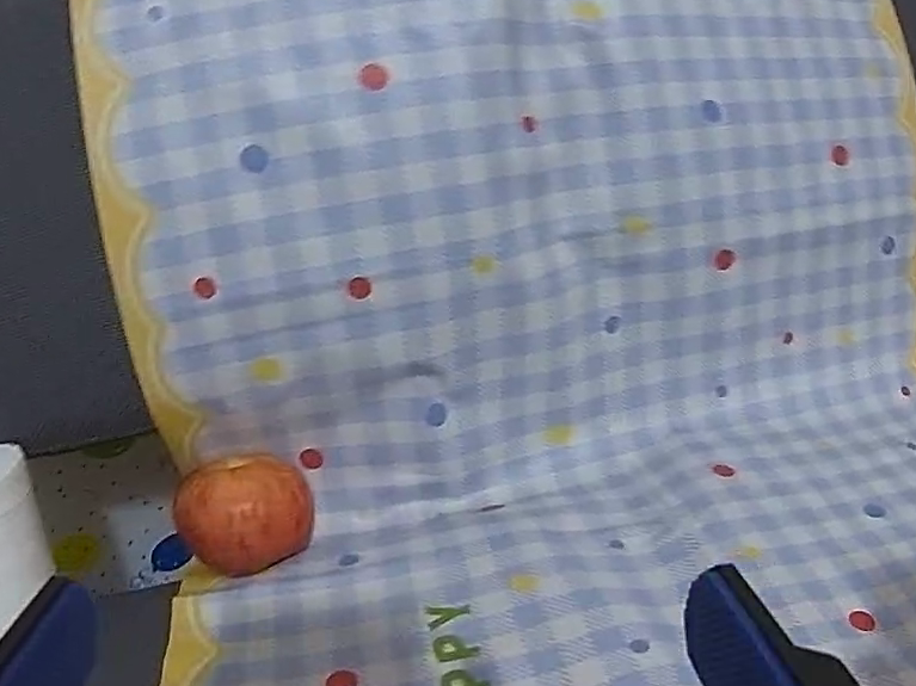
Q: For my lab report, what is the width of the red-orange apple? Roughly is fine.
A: 77 millimetres
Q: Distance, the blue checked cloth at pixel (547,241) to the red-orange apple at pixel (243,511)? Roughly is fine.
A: 235 millimetres
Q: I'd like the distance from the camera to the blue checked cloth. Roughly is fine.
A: 426 millimetres
